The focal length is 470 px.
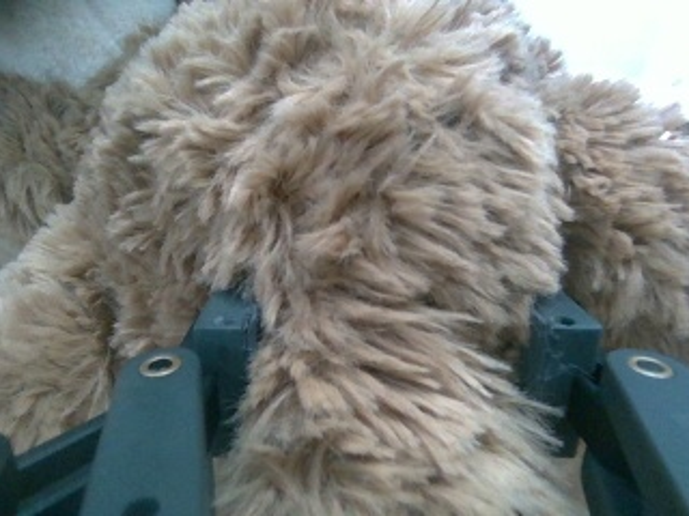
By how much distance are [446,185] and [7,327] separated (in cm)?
9.3

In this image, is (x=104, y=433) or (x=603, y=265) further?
(x=603, y=265)

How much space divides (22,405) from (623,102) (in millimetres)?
139

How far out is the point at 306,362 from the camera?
7.6cm

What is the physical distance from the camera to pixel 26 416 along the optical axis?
0.297 feet

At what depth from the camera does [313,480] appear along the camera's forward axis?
0.069 meters

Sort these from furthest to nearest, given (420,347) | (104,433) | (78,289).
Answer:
(78,289) → (420,347) → (104,433)

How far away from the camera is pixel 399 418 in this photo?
0.072 m

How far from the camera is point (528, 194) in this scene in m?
0.081

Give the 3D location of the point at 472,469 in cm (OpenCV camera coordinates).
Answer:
(1.9, 3.2, 7.0)

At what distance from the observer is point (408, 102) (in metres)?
0.083

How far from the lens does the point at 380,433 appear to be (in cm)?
7.0

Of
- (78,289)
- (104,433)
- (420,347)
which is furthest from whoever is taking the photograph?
(78,289)

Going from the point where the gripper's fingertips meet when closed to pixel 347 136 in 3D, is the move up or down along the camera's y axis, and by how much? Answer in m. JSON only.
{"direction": "up", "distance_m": 0.028}

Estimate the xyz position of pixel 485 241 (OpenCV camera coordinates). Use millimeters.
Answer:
(24, -3, 80)

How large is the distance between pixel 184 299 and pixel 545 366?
0.067 m

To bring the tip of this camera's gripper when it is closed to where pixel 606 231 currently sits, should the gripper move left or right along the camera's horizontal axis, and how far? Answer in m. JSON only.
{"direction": "right", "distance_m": 0.045}

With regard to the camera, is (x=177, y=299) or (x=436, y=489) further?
(x=177, y=299)

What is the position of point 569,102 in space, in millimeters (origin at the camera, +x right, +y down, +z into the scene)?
(48, -34, 101)

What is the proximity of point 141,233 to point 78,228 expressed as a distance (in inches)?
1.15

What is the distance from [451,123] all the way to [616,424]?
0.178 feet

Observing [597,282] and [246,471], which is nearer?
[246,471]

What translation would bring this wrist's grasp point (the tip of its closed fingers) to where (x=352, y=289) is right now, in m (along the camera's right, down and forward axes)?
(-0.005, -0.001, -0.033)

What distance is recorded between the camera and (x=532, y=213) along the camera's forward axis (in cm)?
8.1

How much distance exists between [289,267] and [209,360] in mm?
20

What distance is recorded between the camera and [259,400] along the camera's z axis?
0.244 feet

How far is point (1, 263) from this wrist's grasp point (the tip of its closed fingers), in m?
0.186
